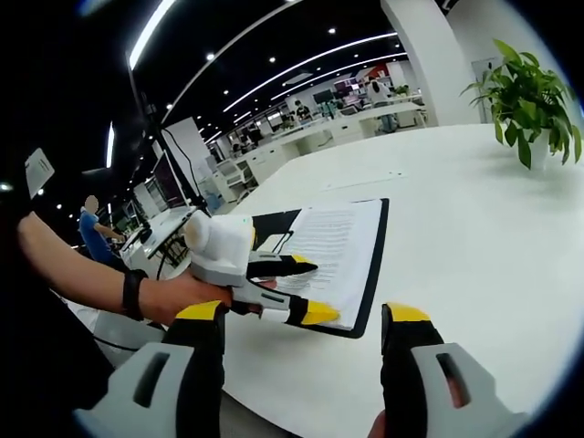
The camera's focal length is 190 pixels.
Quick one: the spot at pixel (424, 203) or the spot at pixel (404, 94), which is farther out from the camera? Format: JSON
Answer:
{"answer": "spot at pixel (404, 94)"}
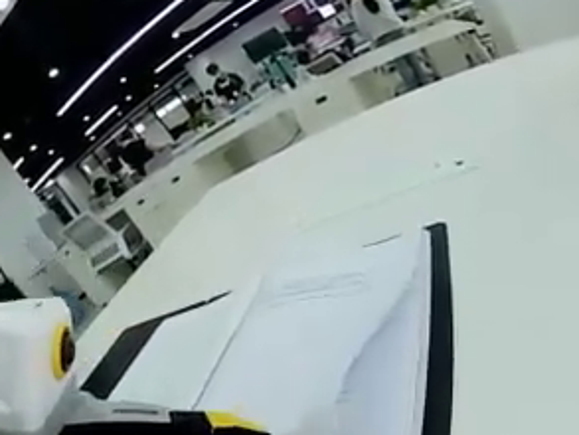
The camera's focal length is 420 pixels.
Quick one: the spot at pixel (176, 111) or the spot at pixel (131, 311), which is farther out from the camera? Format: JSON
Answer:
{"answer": "spot at pixel (176, 111)"}
